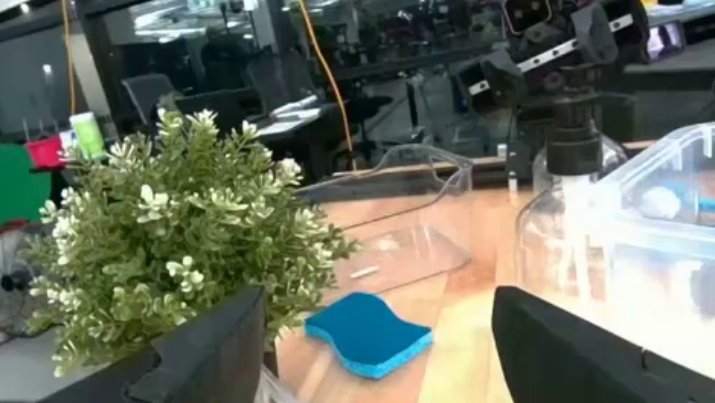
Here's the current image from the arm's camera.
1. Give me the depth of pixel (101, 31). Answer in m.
3.41 m
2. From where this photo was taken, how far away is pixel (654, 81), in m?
1.21 m
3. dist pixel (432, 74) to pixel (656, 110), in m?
1.79 m
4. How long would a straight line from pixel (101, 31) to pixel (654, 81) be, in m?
3.45 m
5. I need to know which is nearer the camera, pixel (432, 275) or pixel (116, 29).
Pixel (432, 275)
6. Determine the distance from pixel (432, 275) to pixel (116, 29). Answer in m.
3.61 m
